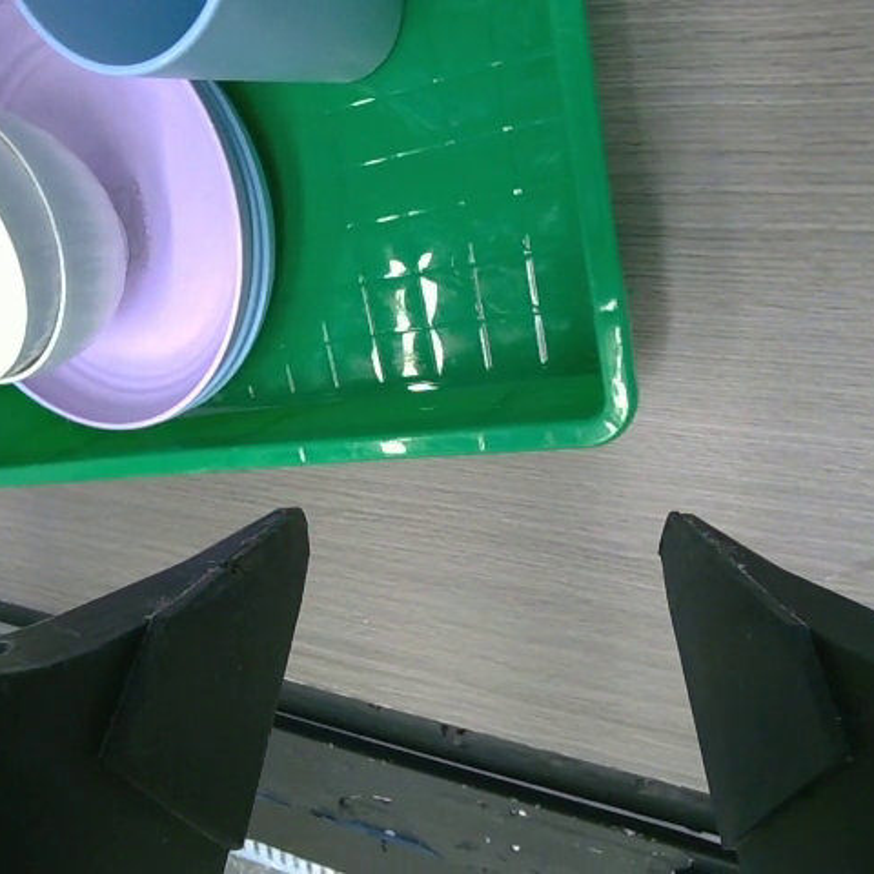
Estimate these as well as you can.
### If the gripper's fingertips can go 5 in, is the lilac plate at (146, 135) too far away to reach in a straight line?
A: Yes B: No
A

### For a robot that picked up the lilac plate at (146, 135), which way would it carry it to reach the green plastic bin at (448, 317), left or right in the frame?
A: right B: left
A

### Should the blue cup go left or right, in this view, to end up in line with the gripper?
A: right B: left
A

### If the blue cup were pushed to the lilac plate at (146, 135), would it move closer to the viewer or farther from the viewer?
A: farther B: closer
A

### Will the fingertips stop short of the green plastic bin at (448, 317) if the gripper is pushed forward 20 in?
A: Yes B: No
B

